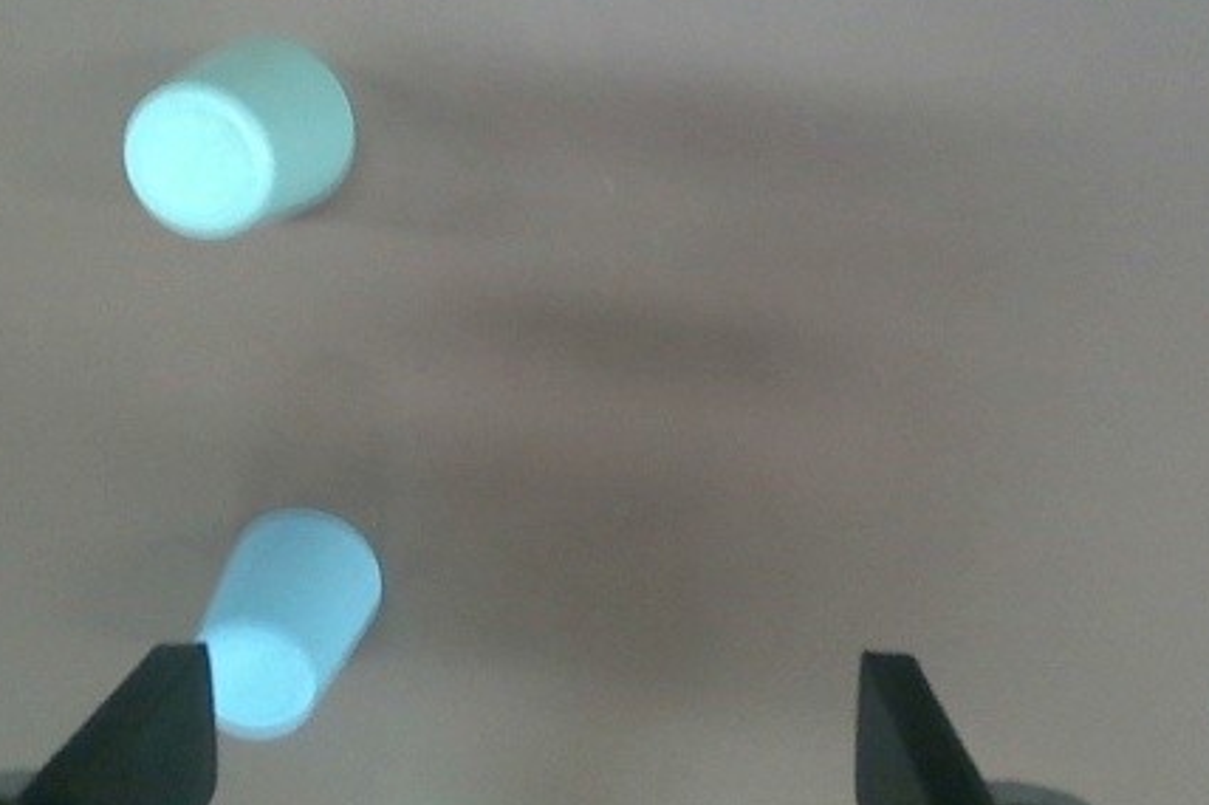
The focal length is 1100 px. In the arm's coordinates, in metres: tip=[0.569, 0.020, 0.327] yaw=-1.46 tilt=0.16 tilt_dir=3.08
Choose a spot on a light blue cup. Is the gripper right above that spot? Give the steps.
Light blue cup: at (238, 145)
Where the gripper would land: (608, 208)
Offset right in the picture ≈ -0.130 m
Offset up in the picture ≈ 0.044 m
Picture right, in the arm's axes = (cos(yaw), sin(yaw)) = (cos(-1.46), sin(-1.46)) = (0.111, -0.994)
Picture up, in the arm's axes = (-sin(yaw), cos(yaw)) = (0.994, 0.111)
Move = offset right × picture right + offset up × picture up = -0.130 × (0.111, -0.994) + 0.044 × (0.994, 0.111) = (0.029, 0.134) m
New position = tip + move = (0.569, 0.020) + (0.029, 0.134) = (0.598, 0.154) m
Distance to move = √(0.029² + 0.134²) = 0.137 m
Lined up (within 0.02 m)? 0.137 ≥ 0.02, so no
